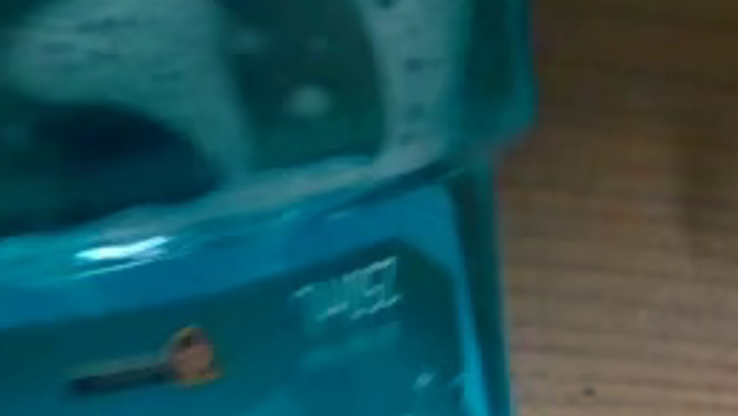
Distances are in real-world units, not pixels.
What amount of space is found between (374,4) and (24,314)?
3.8 cm

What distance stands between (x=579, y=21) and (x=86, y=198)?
6.7 cm

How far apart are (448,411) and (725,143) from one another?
5.7cm

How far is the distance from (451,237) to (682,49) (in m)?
0.049

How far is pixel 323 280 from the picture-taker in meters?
0.078

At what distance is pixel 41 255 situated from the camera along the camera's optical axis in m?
0.072

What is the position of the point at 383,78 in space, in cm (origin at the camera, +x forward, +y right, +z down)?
(7.7, 0.1, -1.1)

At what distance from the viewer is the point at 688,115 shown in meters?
0.120

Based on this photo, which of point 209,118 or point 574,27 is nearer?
point 209,118

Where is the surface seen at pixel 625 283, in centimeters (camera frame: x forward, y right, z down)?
(12.4, 3.3, 1.0)

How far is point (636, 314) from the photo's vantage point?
126 mm

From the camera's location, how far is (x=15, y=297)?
0.073 m

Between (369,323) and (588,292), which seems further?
(588,292)

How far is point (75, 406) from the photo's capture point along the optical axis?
0.076 m

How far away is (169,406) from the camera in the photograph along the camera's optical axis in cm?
7.7

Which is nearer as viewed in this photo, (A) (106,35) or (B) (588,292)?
(A) (106,35)

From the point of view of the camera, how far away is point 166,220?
7.3cm

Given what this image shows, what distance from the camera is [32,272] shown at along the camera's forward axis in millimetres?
72

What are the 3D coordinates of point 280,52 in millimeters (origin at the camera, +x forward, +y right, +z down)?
(73, -7, -12)

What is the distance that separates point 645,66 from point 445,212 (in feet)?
0.149

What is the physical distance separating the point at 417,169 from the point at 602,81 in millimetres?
45
